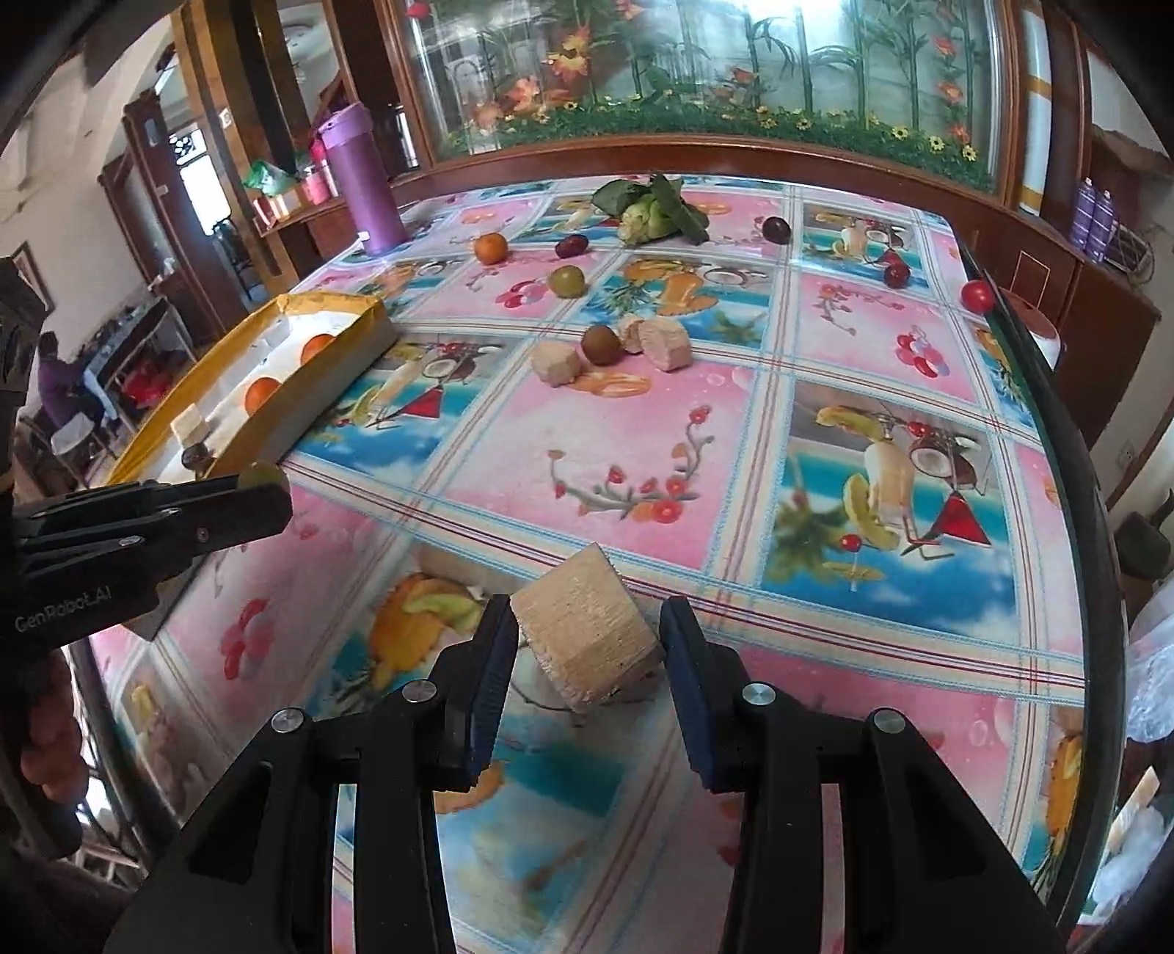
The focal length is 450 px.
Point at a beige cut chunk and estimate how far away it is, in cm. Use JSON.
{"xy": [584, 637], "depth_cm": 10.6}
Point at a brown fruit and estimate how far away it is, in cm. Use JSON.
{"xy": [602, 343], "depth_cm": 23.3}
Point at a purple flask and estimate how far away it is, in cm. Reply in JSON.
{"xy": [365, 180], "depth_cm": 42.3}
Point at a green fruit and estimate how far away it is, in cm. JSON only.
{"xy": [567, 281], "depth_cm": 29.2}
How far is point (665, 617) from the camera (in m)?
0.112
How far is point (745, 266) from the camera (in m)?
0.310
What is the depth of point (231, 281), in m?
2.634
